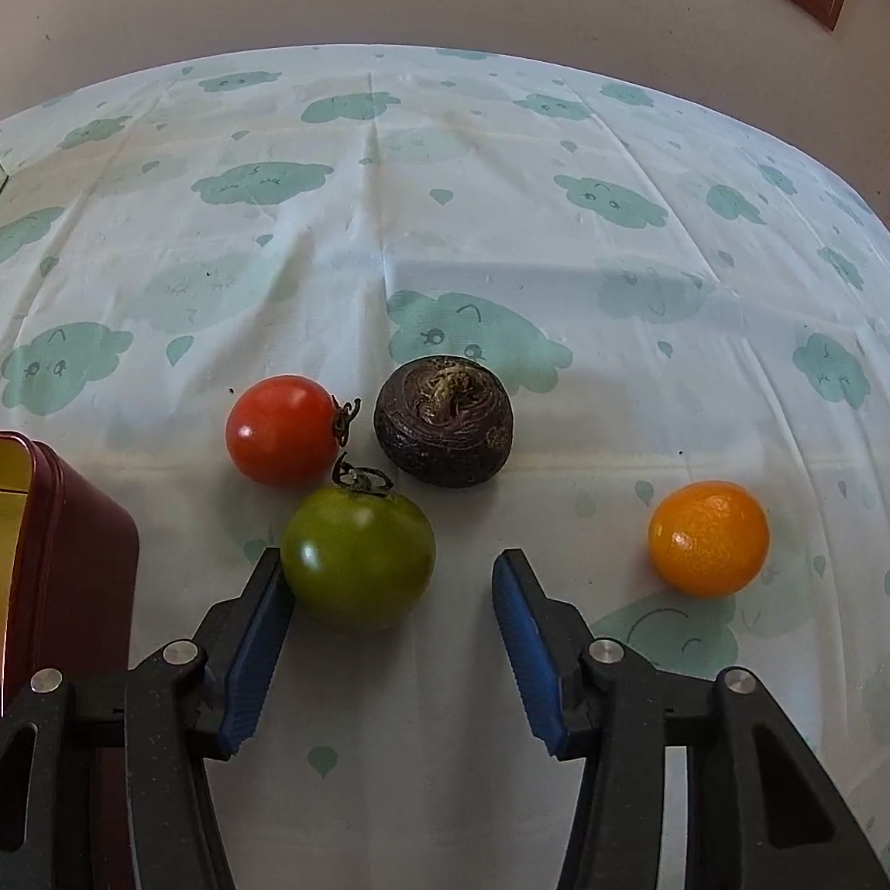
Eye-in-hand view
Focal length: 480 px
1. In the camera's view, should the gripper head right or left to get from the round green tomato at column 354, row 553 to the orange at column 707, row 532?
right
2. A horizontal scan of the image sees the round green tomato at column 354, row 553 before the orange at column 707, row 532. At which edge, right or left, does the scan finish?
right
